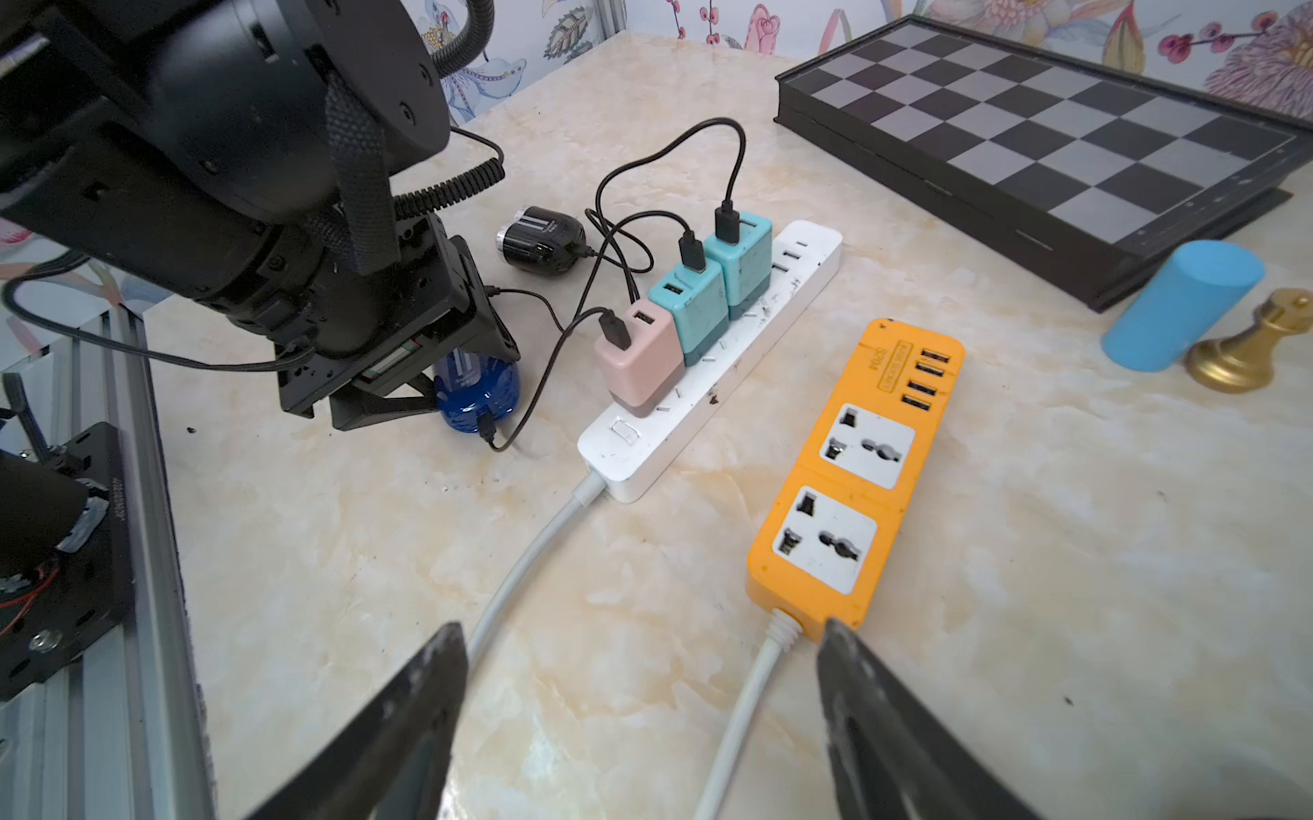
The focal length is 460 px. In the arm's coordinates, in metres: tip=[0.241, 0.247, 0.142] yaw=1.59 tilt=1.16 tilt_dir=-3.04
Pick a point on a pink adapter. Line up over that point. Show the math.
Pink adapter: pixel (637, 363)
Spot straight below the gripper: (698, 729)
Gap right in the image ≈ -0.014 m
Gap up in the image ≈ 0.134 m
Image right, in the arm's axes = (cos(yaw), sin(yaw)) = (cos(1.59), sin(1.59)) = (-0.019, 1.000)
Image up, in the arm's axes = (-sin(yaw), cos(yaw)) = (-1.000, -0.019)
Move = gap right × image right + gap up × image up = -0.014 × (-0.019, 1.000) + 0.134 × (-1.000, -0.019) = (-0.134, -0.017) m
New position = tip + move = (0.241, 0.247) + (-0.134, -0.017) = (0.107, 0.230) m
Distance to move = √((-0.134)² + (-0.017)²) = 0.135 m
Lined up already (within 0.02 m)? 0.135 ≥ 0.02, so no
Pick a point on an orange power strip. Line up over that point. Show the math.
Orange power strip: pixel (860, 469)
Spot straight below the gripper: (698, 729)
Gap right in the image ≈ 0.085 m
Gap up in the image ≈ 0.089 m
Image right, in the arm's axes = (cos(yaw), sin(yaw)) = (cos(1.59), sin(1.59)) = (-0.019, 1.000)
Image up, in the arm's axes = (-sin(yaw), cos(yaw)) = (-1.000, -0.019)
Move = gap right × image right + gap up × image up = 0.085 × (-0.019, 1.000) + 0.089 × (-1.000, -0.019) = (-0.091, 0.083) m
New position = tip + move = (0.241, 0.247) + (-0.091, 0.083) = (0.150, 0.330) m
Distance to move = √((-0.091)² + 0.083²) = 0.123 m
Lined up already (within 0.02 m)? 0.123 ≥ 0.02, so no
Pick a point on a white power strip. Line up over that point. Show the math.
White power strip: pixel (717, 397)
Spot straight below the gripper: (698, 729)
Gap right in the image ≈ 0.023 m
Gap up in the image ≈ 0.152 m
Image right, in the arm's axes = (cos(yaw), sin(yaw)) = (cos(1.59), sin(1.59)) = (-0.019, 1.000)
Image up, in the arm's axes = (-sin(yaw), cos(yaw)) = (-1.000, -0.019)
Move = gap right × image right + gap up × image up = 0.023 × (-0.019, 1.000) + 0.152 × (-1.000, -0.019) = (-0.152, 0.020) m
New position = tip + move = (0.241, 0.247) + (-0.152, 0.020) = (0.089, 0.267) m
Distance to move = √((-0.152)² + 0.020²) = 0.153 m
Lined up already (within 0.02 m)? 0.153 ≥ 0.02, so no
